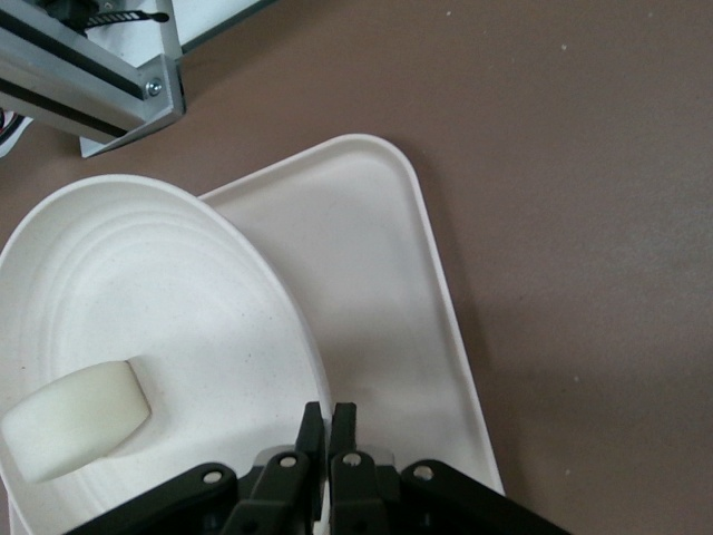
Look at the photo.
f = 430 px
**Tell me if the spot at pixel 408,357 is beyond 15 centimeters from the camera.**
Yes.

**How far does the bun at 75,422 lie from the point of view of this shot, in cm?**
Looks like 17.8 centimeters.

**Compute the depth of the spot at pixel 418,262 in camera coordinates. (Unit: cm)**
Depth: 20.0 centimeters.

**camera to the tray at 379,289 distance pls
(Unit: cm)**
Close to 20.6 centimeters.

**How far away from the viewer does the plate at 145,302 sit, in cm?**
That's 19.2 centimeters.

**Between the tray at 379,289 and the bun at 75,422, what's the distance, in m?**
They're about 0.142 meters apart.

